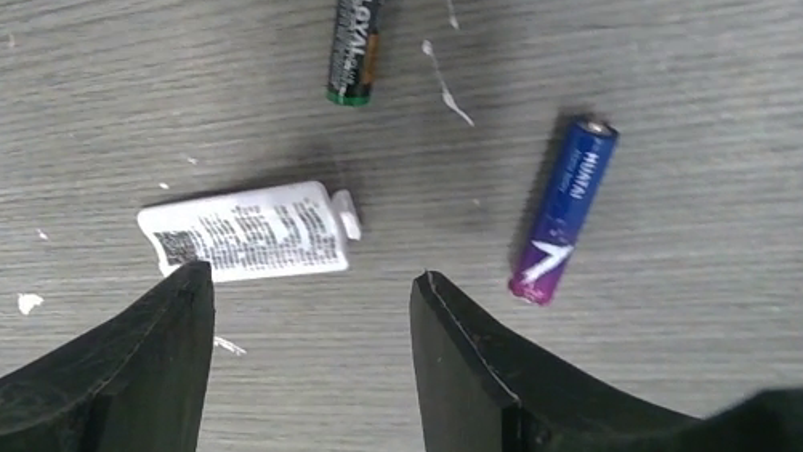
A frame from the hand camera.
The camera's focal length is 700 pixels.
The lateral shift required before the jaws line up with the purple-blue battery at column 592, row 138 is 0.06 m right.
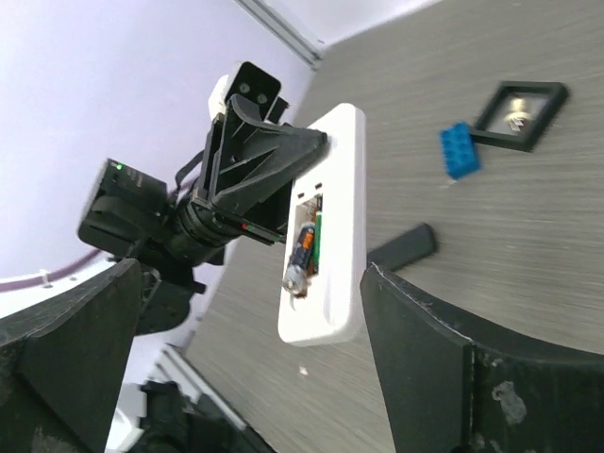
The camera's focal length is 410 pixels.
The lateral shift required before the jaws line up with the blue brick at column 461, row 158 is 0.22 m right.
